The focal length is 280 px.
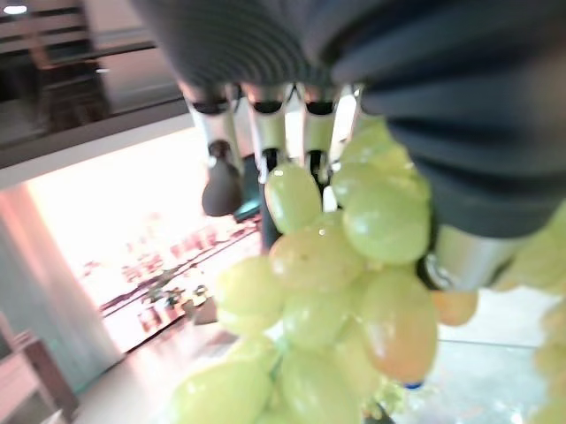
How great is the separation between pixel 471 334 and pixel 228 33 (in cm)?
83.5

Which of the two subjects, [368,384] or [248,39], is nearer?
[248,39]

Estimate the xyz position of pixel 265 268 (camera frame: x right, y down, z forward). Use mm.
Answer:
(-9, 16, 105)

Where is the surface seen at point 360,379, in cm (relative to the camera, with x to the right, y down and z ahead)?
(2.4, 5.2, 9.4)

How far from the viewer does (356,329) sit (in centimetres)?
9.9

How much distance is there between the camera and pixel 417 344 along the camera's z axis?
3.57 inches

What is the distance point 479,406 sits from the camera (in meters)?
0.502

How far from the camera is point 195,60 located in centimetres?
7.8

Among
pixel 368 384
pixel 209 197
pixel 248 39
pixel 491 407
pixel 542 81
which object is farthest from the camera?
pixel 491 407

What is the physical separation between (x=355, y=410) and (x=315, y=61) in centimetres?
10.4

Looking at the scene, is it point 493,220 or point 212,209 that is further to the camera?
point 212,209

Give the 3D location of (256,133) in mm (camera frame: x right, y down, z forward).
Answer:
(-15, -44, 129)

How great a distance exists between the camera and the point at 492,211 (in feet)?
0.199

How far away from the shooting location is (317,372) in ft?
0.299

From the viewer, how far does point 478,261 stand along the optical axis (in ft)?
0.245

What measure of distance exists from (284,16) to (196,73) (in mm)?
35

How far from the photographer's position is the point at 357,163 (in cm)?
10.0

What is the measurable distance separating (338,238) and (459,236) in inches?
1.43

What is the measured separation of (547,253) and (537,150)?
5.7 centimetres

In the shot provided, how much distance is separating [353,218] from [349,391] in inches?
2.24

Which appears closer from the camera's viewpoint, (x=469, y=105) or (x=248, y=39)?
(x=469, y=105)

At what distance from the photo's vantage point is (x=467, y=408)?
0.512 metres

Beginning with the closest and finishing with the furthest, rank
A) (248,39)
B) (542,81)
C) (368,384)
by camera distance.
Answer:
(542,81) → (248,39) → (368,384)
